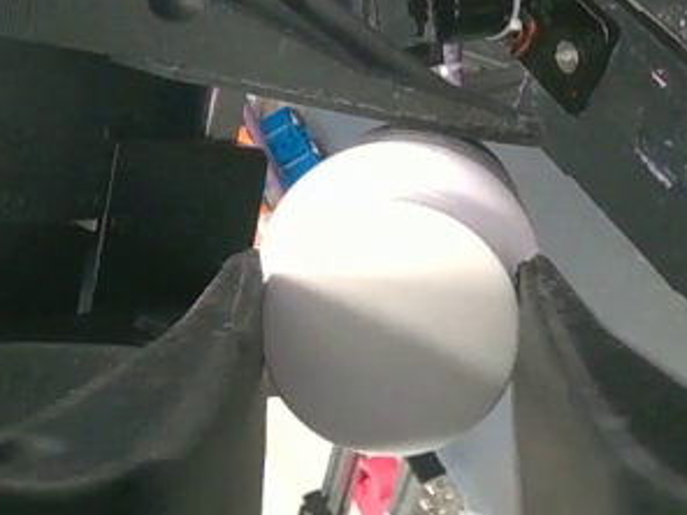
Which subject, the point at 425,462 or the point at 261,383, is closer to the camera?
the point at 261,383

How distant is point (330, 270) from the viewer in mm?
135

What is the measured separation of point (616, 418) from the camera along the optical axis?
0.266 feet

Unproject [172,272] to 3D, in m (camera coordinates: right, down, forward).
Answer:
(-0.040, 0.003, 0.223)

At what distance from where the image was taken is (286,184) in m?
0.938

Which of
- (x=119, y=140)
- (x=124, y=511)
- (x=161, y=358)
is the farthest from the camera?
(x=119, y=140)

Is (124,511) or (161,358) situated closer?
(124,511)

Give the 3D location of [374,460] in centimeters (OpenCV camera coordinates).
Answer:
(3.5, 21.2, 99.3)

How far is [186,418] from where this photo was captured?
0.276 feet

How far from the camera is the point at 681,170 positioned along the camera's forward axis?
501 millimetres

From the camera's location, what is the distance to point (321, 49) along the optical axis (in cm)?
18.0

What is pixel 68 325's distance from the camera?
198 mm

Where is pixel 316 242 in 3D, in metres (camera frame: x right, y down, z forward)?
(-0.004, -0.002, 0.135)

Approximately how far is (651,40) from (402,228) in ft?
1.368

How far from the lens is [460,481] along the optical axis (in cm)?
85.1

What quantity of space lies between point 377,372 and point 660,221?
0.430m

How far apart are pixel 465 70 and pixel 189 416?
0.592 metres

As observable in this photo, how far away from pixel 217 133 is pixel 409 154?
9.1 cm

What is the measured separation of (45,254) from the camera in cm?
20.4

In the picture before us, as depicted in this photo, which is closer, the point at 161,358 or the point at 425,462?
the point at 161,358

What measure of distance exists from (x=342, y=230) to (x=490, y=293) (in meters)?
0.023

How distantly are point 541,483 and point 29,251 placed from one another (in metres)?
0.134

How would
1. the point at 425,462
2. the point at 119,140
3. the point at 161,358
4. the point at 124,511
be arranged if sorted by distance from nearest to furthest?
1. the point at 124,511
2. the point at 161,358
3. the point at 119,140
4. the point at 425,462
